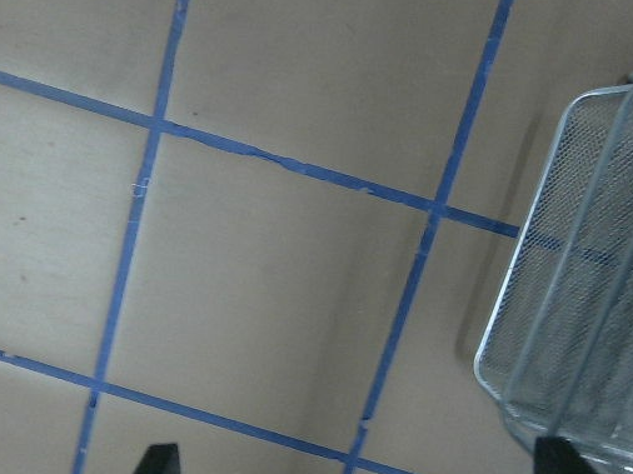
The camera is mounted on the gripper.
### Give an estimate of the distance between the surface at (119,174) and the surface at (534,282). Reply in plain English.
About 35.6 cm apart.

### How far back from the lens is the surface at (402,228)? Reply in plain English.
It's 48.0 cm away.

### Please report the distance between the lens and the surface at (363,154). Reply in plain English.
Depth: 47.0 cm.

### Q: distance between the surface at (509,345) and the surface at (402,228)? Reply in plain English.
The distance is about 13.7 cm.

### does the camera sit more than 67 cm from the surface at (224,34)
no

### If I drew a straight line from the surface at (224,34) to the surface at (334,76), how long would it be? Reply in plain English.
My estimate is 9.3 cm.

